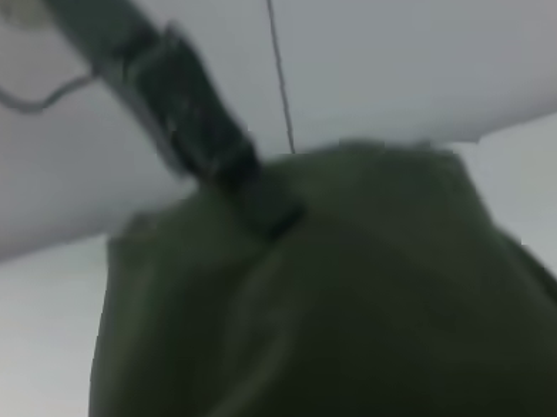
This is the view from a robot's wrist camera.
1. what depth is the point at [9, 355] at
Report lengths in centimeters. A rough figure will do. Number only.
52
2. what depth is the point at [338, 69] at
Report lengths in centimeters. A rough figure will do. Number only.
75
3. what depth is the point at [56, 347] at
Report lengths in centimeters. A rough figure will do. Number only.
52
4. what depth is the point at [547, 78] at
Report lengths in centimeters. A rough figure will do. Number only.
82
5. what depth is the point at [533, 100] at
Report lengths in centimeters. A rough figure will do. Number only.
82
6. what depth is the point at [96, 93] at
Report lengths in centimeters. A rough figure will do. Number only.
68
